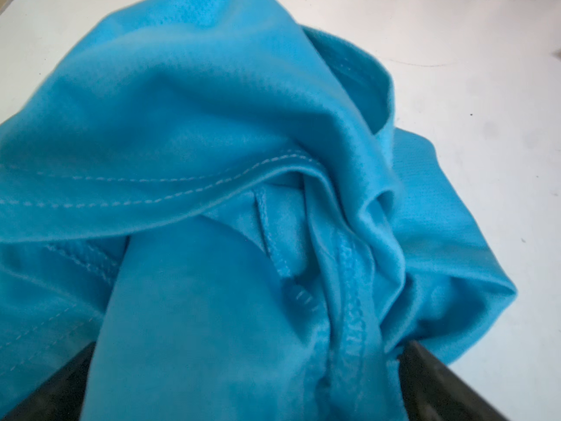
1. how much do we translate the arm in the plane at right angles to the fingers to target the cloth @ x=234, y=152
left: 0.5cm, then up: 6.0cm
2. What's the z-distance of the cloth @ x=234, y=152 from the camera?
8.2cm
